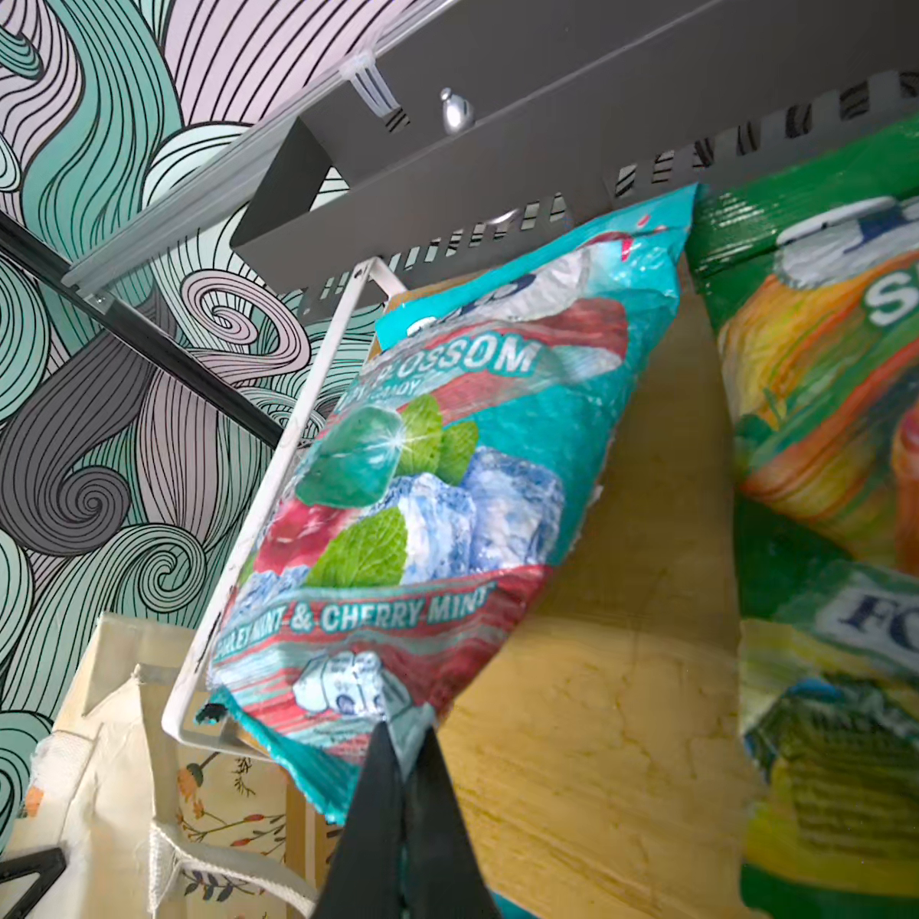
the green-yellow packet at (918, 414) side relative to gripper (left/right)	Right.
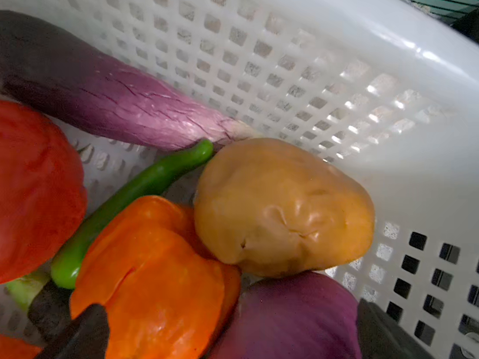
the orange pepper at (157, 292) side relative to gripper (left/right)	Left.
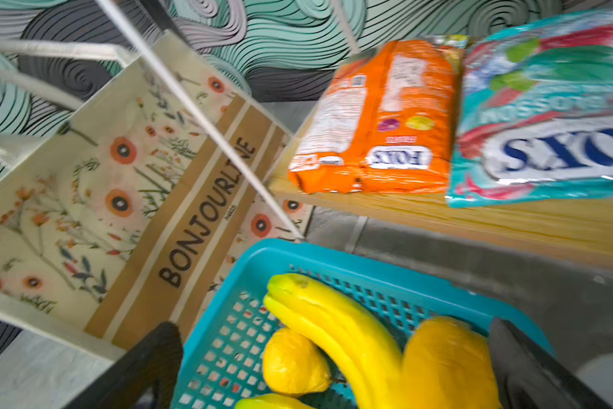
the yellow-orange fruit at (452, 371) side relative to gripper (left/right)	Right.
